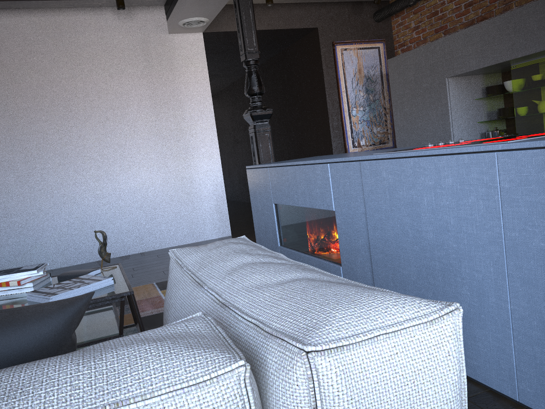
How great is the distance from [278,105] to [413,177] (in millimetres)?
6184

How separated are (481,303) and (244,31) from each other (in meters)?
3.00

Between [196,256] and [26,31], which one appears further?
[26,31]

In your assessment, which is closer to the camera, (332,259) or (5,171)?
(332,259)

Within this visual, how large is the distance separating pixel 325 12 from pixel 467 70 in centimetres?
237

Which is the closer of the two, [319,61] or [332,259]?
[332,259]

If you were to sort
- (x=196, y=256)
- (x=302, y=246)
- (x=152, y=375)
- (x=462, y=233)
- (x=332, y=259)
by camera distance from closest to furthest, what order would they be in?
(x=152, y=375), (x=196, y=256), (x=462, y=233), (x=332, y=259), (x=302, y=246)

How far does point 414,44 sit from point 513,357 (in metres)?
5.48

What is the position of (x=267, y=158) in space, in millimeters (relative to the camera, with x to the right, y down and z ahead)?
(-42, -375, 4081)

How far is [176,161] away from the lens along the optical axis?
5738mm

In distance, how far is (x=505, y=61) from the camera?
428 cm

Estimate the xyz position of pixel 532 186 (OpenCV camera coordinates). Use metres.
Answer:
(0.74, -0.05, 1.42)

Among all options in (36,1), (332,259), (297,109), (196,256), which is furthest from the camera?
(297,109)

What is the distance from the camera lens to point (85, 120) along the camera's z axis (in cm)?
537

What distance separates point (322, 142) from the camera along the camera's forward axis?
6.68 meters

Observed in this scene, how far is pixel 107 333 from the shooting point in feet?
7.40

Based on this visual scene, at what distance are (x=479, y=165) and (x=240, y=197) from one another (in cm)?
912

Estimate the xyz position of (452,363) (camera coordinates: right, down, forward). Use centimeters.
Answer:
(25, 23, 71)

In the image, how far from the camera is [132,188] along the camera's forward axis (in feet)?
18.3

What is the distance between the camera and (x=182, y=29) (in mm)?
5529

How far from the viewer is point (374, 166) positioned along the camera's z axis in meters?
2.16

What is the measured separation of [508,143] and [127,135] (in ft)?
15.5

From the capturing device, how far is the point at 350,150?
6.50 metres
